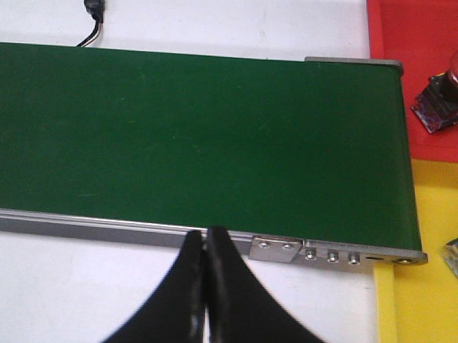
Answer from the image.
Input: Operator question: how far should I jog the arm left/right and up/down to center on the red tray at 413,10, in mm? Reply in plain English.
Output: Translate 224 millimetres to the right and 68 millimetres up.
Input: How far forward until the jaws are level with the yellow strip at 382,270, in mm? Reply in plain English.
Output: Around 141 millimetres to go.
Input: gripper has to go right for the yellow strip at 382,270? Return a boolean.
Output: true
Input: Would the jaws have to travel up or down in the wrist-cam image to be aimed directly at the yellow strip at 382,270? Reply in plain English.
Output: Shift down.
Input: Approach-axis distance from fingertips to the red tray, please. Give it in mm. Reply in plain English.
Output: Approximately 359 millimetres.
